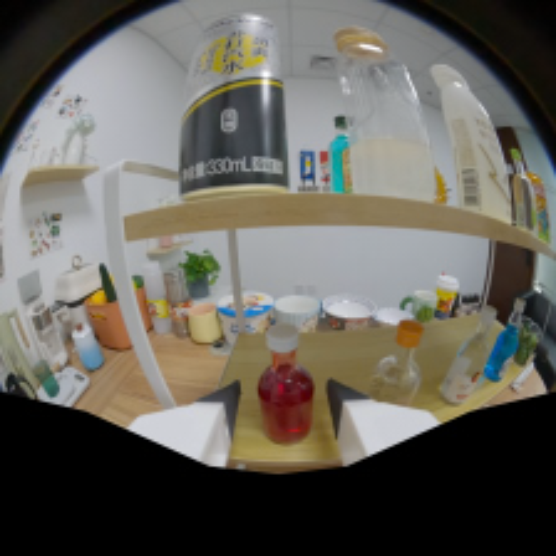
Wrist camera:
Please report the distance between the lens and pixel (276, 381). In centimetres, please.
11.9 centimetres
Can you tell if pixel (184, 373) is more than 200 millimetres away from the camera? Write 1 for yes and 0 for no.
1
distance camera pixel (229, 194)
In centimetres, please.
8.1 centimetres
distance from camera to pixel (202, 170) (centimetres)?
7.4 centimetres
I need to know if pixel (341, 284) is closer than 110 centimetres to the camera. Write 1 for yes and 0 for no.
0
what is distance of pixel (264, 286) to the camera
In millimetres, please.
2018 millimetres
